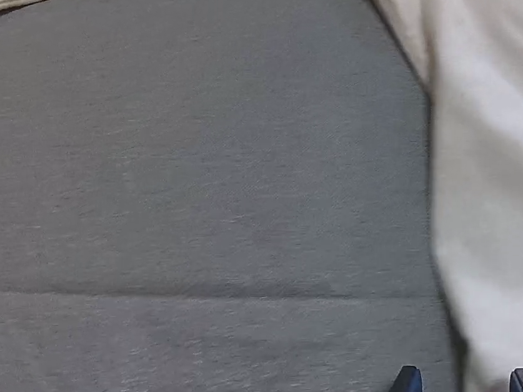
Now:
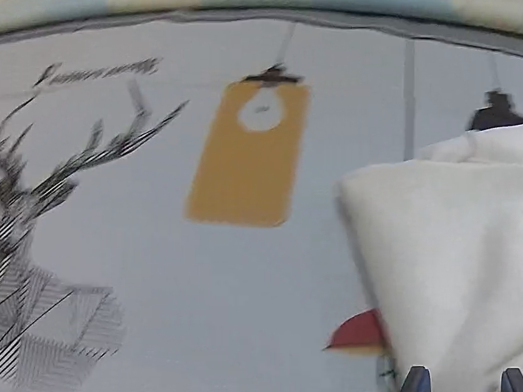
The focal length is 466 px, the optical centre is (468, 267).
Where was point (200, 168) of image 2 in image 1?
out of view
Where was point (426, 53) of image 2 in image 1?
out of view
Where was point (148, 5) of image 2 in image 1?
out of view
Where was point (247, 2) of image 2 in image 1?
out of view
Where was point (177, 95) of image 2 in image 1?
out of view
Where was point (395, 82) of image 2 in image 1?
out of view
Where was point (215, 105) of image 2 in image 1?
out of view
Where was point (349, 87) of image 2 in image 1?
out of view
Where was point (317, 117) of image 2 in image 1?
out of view
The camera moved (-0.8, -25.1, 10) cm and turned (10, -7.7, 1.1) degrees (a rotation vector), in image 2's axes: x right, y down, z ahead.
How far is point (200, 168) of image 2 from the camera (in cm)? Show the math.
Match in image 1: out of view, so can't triangulate
Depth by eye ≈ 23.6 cm
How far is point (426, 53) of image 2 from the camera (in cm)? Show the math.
Match in image 1: out of view, so can't triangulate
Depth by eye ≈ 34.0 cm
